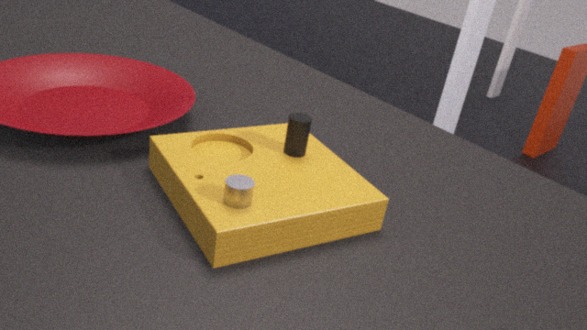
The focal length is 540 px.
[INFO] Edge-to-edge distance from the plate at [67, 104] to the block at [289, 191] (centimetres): 1.9 cm
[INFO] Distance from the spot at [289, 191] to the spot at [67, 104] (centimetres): 25.8 cm
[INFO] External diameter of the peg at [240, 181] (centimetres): 1.9 cm
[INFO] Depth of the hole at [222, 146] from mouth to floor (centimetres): 0.7 cm
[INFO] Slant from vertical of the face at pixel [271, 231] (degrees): 0°
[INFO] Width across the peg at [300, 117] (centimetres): 1.9 cm
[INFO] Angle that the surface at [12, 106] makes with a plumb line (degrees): 68°
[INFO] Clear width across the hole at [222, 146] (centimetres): 5.0 cm
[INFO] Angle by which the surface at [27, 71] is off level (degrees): 29°
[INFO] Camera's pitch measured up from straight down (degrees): 62°
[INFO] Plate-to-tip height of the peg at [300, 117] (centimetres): 3.1 cm
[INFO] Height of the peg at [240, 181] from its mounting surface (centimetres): 1.5 cm
